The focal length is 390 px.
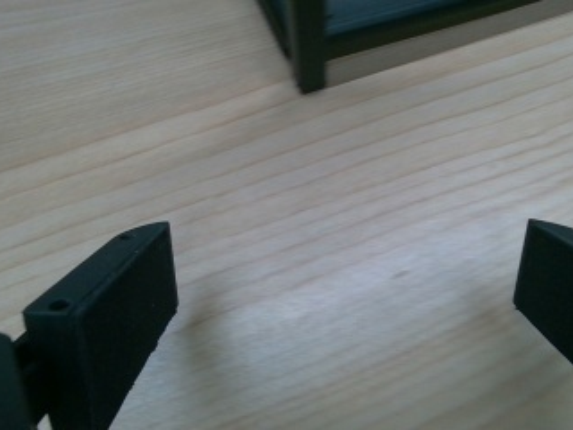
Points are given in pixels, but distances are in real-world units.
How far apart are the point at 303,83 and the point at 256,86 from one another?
15 millimetres

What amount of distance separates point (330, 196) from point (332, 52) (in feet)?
0.148

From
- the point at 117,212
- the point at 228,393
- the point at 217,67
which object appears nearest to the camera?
the point at 228,393

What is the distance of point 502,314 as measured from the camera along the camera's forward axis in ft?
0.272

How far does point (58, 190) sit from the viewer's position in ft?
0.349

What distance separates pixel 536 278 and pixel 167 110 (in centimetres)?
10.3

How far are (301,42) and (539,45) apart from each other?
3.06 inches

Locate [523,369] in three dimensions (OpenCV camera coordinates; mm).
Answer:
(49, 32, 78)

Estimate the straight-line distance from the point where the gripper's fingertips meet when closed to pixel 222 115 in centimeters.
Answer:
4.9

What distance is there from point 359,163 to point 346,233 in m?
0.020

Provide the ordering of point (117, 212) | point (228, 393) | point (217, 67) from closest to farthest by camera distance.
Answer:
point (228, 393), point (117, 212), point (217, 67)

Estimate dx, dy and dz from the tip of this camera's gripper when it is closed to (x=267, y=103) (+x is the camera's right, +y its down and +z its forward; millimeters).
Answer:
(-20, -40, 1)

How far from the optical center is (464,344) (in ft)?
0.266

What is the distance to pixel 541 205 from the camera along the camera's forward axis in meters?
0.093

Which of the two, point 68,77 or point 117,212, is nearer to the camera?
point 117,212

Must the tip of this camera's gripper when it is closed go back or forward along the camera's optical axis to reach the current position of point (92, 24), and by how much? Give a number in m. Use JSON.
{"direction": "forward", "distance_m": 0.023}

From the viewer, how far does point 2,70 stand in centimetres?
12.9

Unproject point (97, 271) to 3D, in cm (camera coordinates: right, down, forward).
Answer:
(-2.7, 0.8, 5.7)

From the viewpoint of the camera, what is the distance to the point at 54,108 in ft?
0.393

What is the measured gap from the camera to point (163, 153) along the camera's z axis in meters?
0.109

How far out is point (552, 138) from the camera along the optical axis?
0.101m

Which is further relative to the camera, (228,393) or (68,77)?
(68,77)

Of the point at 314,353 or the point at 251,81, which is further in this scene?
the point at 251,81

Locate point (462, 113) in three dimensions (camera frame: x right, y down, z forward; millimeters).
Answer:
(50, -29, 107)

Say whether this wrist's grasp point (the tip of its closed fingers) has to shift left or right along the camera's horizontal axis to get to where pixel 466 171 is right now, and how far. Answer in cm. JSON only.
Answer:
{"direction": "right", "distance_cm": 3.2}

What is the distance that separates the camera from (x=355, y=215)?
0.096 metres

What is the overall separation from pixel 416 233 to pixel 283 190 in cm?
3.5
